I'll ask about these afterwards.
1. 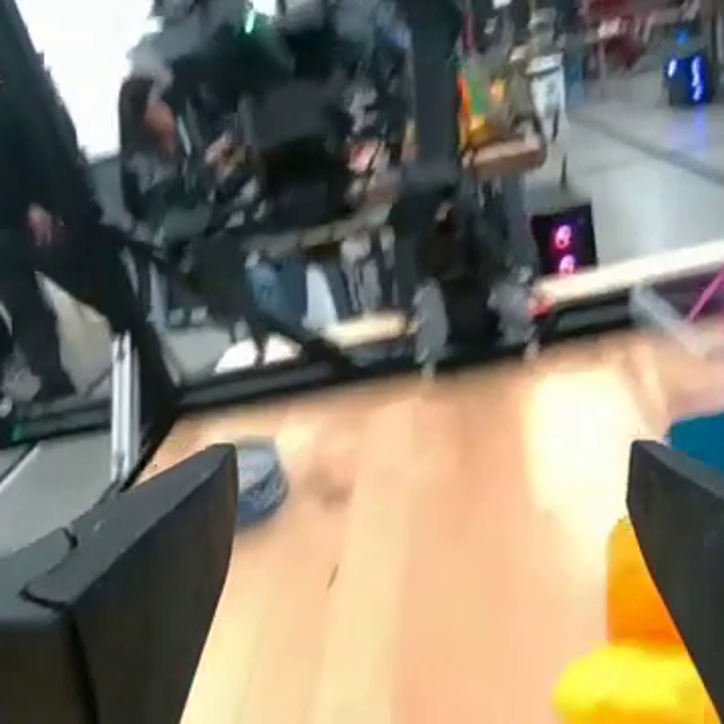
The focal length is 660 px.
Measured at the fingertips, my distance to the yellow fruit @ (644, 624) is 0.238 m.
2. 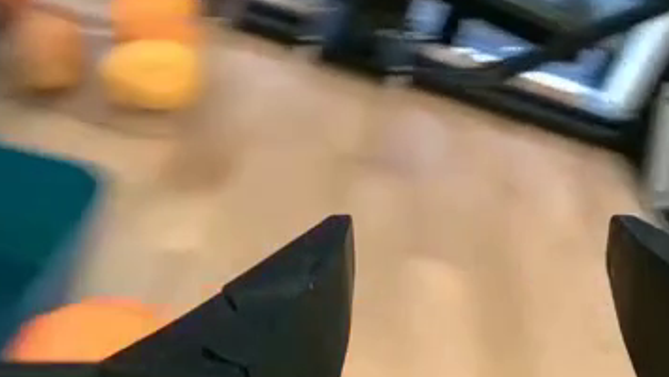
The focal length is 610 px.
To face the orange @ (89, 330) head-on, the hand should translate 0.143 m to the left and 0.101 m down.
